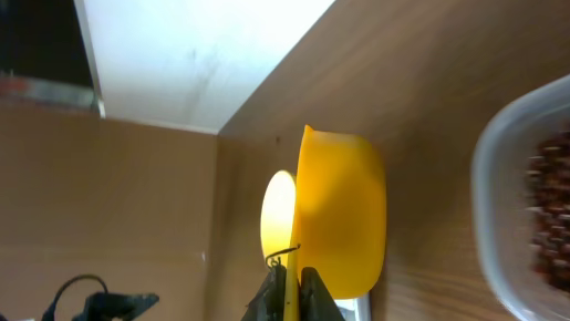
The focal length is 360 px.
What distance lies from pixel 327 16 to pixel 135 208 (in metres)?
0.860

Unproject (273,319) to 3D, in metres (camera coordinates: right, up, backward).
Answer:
(-0.002, -0.029, -0.067)

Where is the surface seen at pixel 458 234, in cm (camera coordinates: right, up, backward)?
(14.3, -6.0, -29.0)

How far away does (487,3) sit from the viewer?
28.9 centimetres

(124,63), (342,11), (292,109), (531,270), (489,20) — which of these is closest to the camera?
(531,270)

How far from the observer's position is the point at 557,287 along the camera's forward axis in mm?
173

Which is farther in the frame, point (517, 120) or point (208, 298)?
point (208, 298)

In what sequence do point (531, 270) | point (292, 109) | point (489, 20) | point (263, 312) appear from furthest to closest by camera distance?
1. point (292, 109)
2. point (489, 20)
3. point (531, 270)
4. point (263, 312)

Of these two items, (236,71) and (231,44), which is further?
(236,71)

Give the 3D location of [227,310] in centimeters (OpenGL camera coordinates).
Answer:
(-14.0, -36.8, -89.5)

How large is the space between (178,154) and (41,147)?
1.276 ft

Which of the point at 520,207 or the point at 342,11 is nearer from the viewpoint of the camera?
the point at 520,207

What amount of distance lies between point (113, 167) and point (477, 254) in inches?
43.24

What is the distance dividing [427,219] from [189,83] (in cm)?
70.9

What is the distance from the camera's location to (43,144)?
1084 millimetres

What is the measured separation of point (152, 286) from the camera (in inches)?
43.64

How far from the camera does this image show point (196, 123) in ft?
3.848

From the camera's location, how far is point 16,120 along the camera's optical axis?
3.515 ft

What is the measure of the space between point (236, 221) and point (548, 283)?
2.561ft

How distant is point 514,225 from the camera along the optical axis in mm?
190

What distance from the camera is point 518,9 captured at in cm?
26.2

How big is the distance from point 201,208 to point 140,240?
8.16 inches

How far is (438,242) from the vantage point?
309mm
